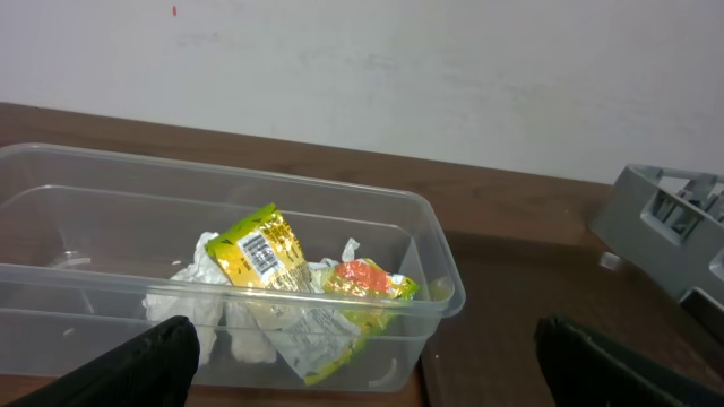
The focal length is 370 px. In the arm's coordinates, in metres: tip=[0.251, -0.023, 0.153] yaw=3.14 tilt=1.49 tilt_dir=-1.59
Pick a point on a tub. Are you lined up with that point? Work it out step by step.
Tub: pixel (68, 277)
Going straight down, the gripper lands: below the picture
Error right in the picture ≈ -0.133 m
Error up in the picture ≈ 0.070 m
Picture right, in the arm's axes = (cos(yaw), sin(yaw)) = (cos(3.14), sin(3.14)) = (-1.000, 0.002)
Picture up, in the arm's axes = (-sin(yaw), cos(yaw)) = (-0.002, -1.000)
Move = error right · picture right + error up · picture up = -0.133 · (-1.000, 0.002) + 0.070 · (-0.002, -1.000) = (0.133, -0.070) m
Target = tip + move = (0.251, -0.023) + (0.133, -0.070) = (0.384, -0.093) m
Distance to move = √(0.133² + (-0.070)²) = 0.150 m
Lined up (within 0.02 m)? 0.150 ≥ 0.02, so no
